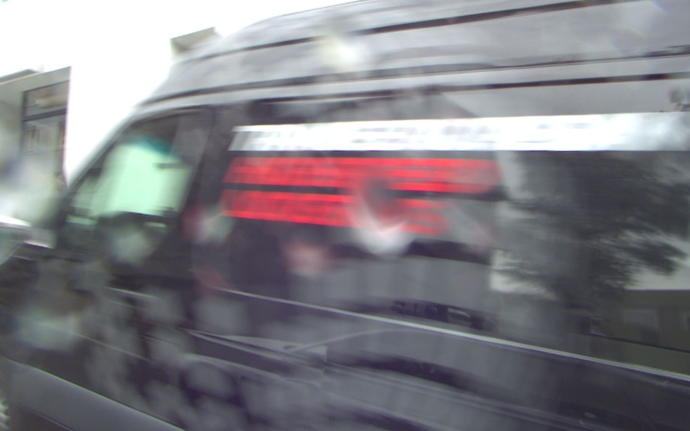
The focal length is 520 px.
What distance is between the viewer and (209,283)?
208 cm

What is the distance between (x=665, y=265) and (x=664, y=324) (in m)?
0.16

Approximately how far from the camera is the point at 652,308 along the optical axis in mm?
1353

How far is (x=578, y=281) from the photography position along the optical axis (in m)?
1.42

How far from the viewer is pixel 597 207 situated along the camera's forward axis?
1.53 m

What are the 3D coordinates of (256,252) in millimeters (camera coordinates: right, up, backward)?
(-342, -136, -1997)

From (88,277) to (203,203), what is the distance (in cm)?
78

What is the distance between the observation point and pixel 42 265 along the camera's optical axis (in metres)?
2.68

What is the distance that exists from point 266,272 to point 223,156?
0.61 m

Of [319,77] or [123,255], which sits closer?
[319,77]

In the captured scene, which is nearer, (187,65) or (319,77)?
(319,77)

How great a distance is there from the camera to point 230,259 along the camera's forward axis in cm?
210

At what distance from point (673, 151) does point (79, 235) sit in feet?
8.57

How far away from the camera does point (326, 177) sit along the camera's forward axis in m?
1.91

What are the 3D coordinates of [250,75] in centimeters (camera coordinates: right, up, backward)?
(-41, 57, -226)

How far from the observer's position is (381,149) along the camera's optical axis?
188 cm

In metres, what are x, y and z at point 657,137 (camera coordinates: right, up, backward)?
(0.83, 0.20, -1.43)

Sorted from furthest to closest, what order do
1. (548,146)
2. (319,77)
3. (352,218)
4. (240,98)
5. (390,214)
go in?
(240,98) → (319,77) → (352,218) → (390,214) → (548,146)

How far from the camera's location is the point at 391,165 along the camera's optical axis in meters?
1.85

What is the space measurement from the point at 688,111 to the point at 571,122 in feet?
0.99

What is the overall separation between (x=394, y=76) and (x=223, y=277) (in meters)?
0.99

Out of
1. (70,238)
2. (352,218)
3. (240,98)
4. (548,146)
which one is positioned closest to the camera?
(548,146)
